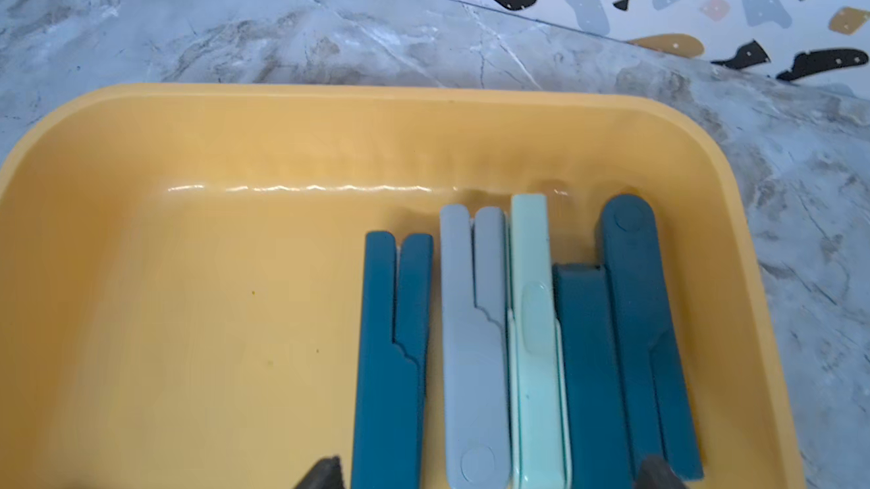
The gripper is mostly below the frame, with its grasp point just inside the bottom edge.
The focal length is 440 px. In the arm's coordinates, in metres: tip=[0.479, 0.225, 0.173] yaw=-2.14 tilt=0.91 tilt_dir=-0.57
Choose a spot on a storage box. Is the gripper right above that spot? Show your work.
Storage box: at (345, 95)
Going straight down, the gripper lands at: (490, 470)
Gap right in the picture ≈ -0.078 m
Gap up in the picture ≈ 0.163 m
Picture right, in the arm's axes = (cos(yaw), sin(yaw)) = (cos(-2.14), sin(-2.14)) = (-0.539, -0.842)
Picture up, in the arm's axes = (-sin(yaw), cos(yaw)) = (0.842, -0.539)
Move = gap right × picture right + gap up × picture up = -0.078 × (-0.539, -0.842) + 0.163 × (0.842, -0.539) = (0.179, -0.022) m
New position = tip + move = (0.479, 0.225) + (0.179, -0.022) = (0.658, 0.203) m
Distance to move = √(0.179² + (-0.022)²) = 0.180 m
Lined up (within 0.02 m)? 0.180 ≥ 0.02, so no
